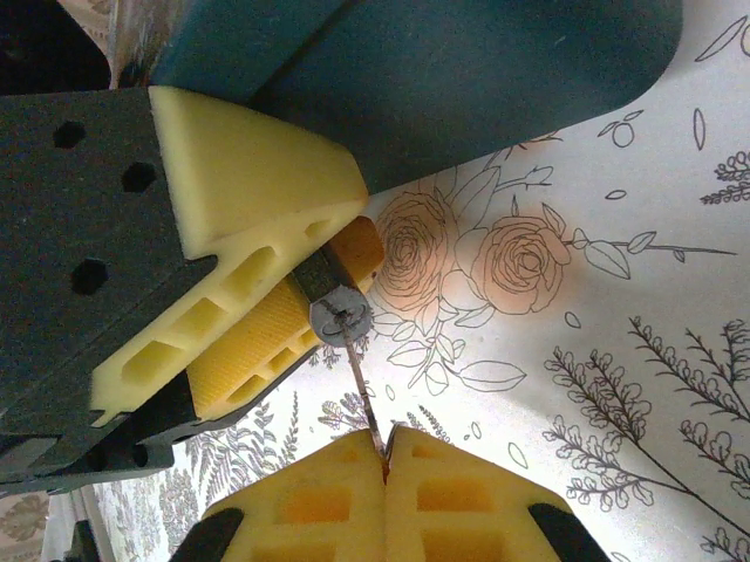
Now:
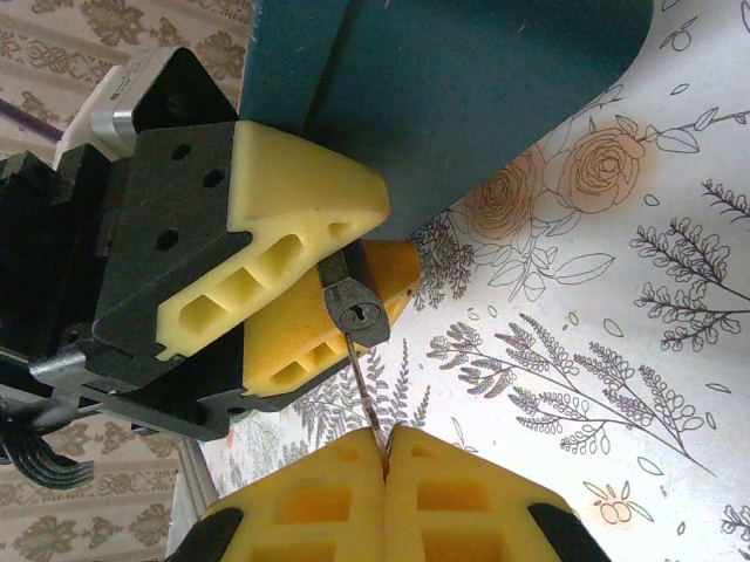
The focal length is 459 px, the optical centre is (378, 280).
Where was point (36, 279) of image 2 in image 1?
out of view
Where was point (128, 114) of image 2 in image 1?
out of view
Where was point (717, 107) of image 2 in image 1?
[655, 231]
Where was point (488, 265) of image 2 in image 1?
[388, 337]
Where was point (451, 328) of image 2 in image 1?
[345, 397]
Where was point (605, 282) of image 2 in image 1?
[513, 400]
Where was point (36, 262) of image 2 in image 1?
out of view
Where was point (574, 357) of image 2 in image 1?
hidden
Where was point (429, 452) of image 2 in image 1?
on the gripper
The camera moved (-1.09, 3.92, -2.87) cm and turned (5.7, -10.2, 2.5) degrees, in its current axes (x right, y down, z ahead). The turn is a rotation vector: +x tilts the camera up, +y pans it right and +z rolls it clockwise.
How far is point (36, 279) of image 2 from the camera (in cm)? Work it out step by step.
Same point in image 1: out of view, so can't triangulate
Depth by eye ≈ 10.5 cm
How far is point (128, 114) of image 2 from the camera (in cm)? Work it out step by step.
Same point in image 1: out of view, so can't triangulate
Depth by eye ≈ 14.8 cm
